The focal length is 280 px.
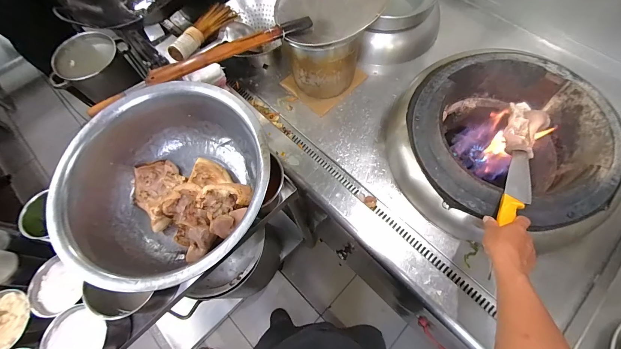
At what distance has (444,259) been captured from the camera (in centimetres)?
66.7

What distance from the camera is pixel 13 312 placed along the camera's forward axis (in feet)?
1.791

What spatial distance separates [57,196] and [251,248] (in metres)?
0.481

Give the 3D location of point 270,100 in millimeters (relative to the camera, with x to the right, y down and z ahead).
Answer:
(-127, -232, 872)

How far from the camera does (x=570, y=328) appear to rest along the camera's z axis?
1.893 feet

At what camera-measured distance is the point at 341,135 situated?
2.734 ft

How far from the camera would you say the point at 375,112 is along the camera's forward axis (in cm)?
84.4

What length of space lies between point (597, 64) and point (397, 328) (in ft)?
3.937

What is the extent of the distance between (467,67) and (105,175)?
0.890 m

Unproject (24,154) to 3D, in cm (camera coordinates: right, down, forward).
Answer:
(-164.8, -11.5, 159.4)

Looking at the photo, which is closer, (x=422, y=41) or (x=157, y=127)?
(x=157, y=127)

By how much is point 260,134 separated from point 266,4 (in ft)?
2.118

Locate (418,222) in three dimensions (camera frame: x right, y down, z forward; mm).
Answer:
(276, 123, 706)

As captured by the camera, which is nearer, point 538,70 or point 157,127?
point 157,127

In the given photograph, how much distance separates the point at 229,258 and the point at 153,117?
17.49 inches

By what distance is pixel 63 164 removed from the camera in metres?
0.492

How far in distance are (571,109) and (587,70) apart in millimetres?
386

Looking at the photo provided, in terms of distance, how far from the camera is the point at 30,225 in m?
0.606

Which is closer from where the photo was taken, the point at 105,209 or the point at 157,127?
the point at 105,209

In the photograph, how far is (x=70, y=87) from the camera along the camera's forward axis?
1195 millimetres

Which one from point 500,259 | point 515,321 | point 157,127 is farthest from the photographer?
point 157,127

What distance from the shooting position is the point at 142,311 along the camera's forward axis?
0.597 metres

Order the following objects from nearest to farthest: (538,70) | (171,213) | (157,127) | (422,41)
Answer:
(171,213)
(157,127)
(538,70)
(422,41)
